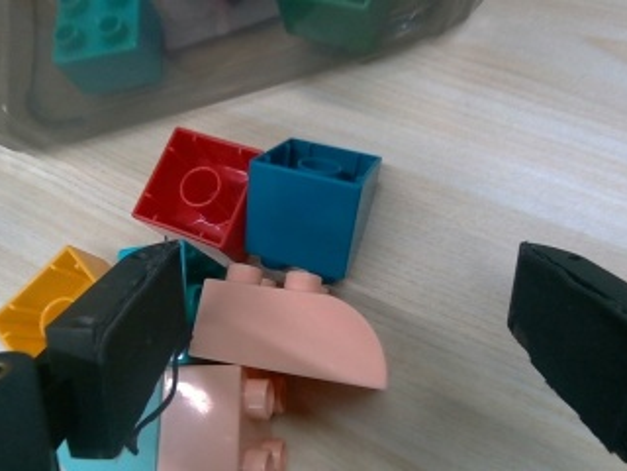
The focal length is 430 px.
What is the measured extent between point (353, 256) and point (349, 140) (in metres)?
0.046

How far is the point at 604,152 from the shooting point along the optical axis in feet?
0.443

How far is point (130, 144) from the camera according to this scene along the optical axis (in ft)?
0.534

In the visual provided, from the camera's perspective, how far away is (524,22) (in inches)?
6.04

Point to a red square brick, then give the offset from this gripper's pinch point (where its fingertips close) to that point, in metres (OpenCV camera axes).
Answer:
(192, 191), offset (-0.045, -0.020, 0.019)

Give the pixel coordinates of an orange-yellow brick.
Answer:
(42,299)

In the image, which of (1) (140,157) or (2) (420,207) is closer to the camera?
(2) (420,207)

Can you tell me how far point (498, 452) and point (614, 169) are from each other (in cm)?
9.2

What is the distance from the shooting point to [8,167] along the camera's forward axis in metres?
0.168

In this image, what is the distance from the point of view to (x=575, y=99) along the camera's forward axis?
0.465 ft

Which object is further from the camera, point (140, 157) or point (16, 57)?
point (140, 157)

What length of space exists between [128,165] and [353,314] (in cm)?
10.9

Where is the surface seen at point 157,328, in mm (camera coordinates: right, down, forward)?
(-28, 17, 77)

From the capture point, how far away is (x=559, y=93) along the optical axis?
0.143 m

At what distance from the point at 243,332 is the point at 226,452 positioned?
26 mm

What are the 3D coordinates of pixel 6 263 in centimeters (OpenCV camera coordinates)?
(-11.3, 1.1, 15.5)

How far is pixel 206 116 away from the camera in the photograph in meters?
0.161

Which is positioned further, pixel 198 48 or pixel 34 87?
pixel 198 48

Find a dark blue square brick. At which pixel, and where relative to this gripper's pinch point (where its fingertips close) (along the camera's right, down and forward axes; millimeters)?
(316, 207), offset (-7, -14, 3)

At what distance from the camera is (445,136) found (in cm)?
14.5
